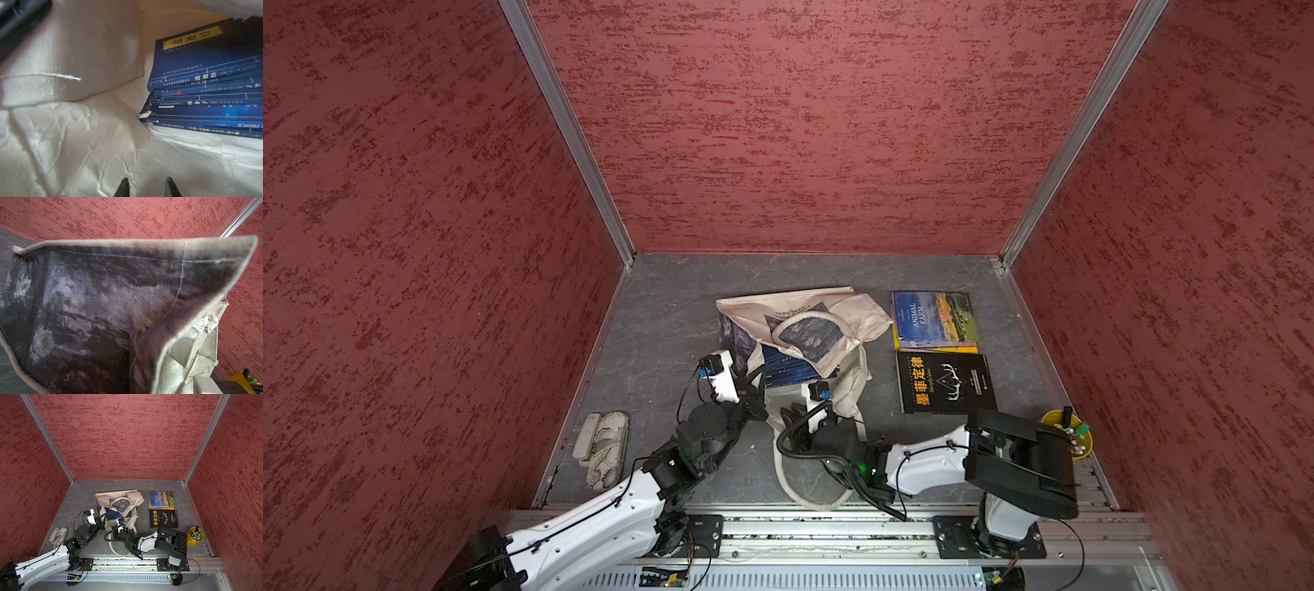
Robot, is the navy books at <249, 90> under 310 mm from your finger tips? yes
